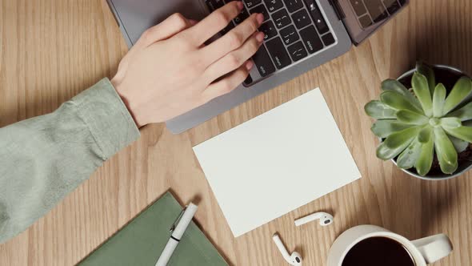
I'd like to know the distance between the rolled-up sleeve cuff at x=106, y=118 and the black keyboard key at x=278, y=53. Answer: Estimated: 18.9 centimetres.
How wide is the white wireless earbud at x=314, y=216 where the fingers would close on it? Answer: I'd say 1.5 centimetres.
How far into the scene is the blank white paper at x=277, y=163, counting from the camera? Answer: Roughly 65.2 centimetres from the viewpoint.
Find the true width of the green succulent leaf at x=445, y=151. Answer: About 1.8 centimetres, judging by the image.
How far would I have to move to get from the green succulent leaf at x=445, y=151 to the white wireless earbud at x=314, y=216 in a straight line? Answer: The distance is about 16.5 centimetres.
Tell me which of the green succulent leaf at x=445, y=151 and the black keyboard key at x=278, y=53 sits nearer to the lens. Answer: The green succulent leaf is closer.
